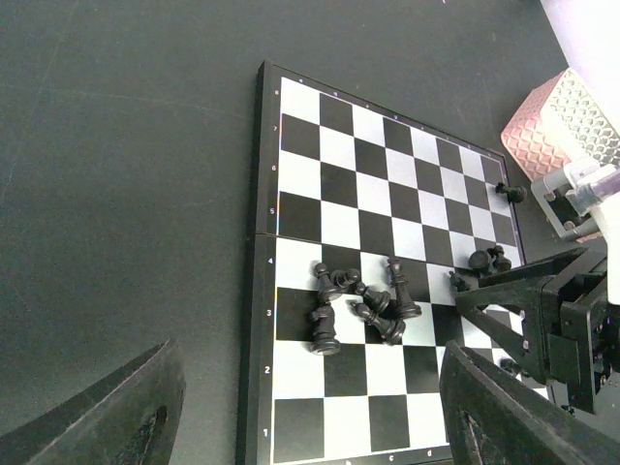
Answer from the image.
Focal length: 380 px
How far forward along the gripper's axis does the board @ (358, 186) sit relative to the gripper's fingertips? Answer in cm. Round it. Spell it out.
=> twenty centimetres
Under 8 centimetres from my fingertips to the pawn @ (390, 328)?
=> no
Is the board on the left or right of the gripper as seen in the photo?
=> right
